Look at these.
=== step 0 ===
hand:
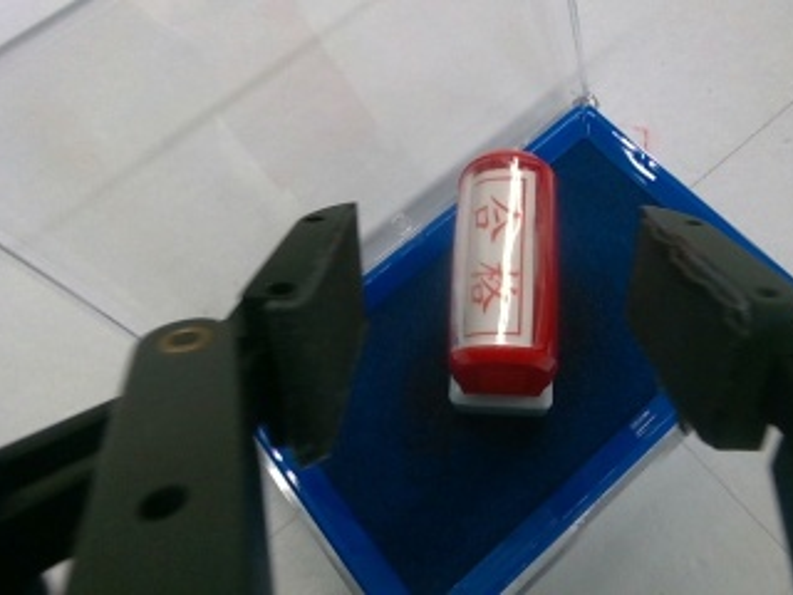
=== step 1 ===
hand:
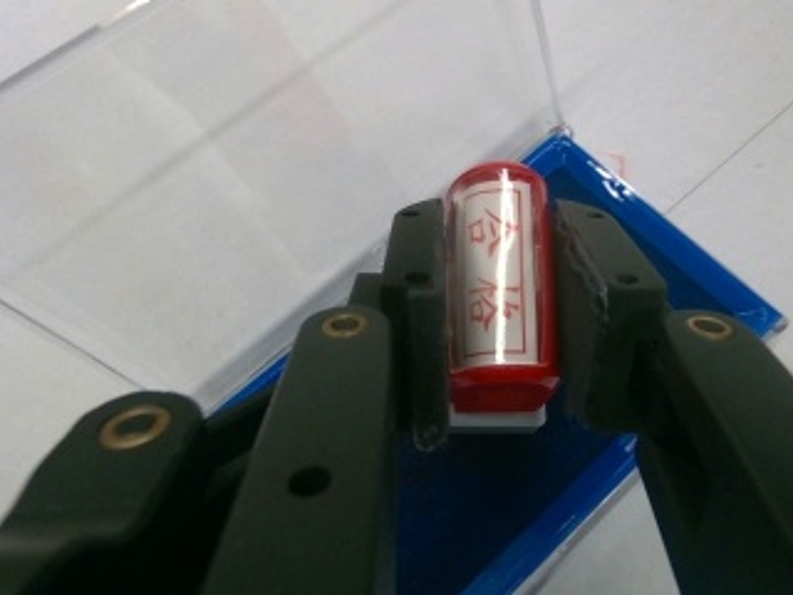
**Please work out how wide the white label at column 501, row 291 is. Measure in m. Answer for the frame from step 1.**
0.015 m, roughly.

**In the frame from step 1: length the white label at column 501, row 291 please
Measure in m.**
I'd say 0.036 m.

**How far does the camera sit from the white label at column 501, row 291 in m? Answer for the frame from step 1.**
Depth: 0.102 m.

